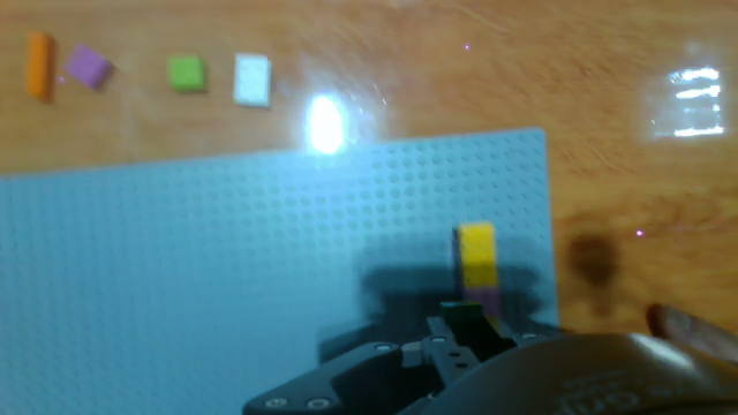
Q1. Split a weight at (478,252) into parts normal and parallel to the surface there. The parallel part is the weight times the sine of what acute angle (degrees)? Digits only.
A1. 4

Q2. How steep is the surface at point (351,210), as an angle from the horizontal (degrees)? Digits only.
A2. 0

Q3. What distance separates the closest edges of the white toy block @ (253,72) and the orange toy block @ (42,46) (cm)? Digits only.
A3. 9

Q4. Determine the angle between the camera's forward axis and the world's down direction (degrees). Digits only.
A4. 2

